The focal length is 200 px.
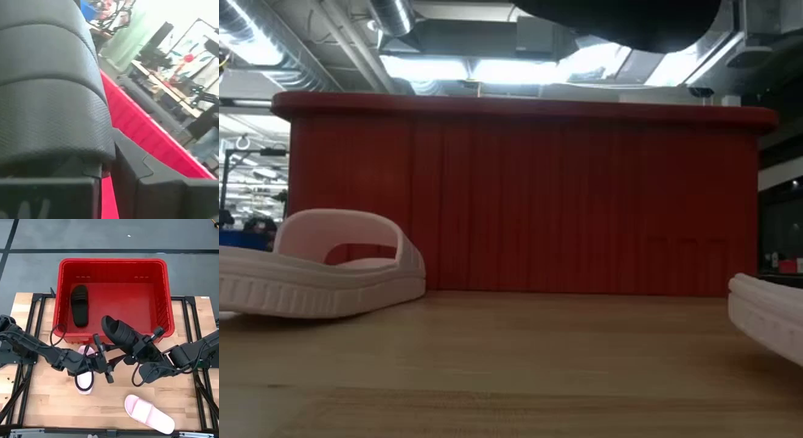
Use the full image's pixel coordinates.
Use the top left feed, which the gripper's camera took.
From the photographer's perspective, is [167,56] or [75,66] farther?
[167,56]

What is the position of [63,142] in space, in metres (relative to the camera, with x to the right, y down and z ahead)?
(-0.015, 0.011, 0.062)

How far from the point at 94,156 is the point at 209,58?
3758mm

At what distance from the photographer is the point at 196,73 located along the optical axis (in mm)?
3459

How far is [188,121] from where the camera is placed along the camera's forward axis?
296.8cm

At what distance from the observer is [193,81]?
346.4cm

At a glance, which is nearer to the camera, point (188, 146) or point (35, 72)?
point (35, 72)

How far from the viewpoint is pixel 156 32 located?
3.808 metres

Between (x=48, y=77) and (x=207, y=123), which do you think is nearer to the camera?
(x=48, y=77)

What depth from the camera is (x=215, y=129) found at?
10.439ft

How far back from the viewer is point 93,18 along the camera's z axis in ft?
11.796

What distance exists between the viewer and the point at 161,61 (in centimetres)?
363.4

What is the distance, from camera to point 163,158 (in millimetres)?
554

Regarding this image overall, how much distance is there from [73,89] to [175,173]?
0.143ft

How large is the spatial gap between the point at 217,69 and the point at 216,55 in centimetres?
22.5

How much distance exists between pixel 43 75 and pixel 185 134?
3.185 metres

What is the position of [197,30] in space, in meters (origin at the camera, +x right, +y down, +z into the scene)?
(1.452, -1.316, 3.481)
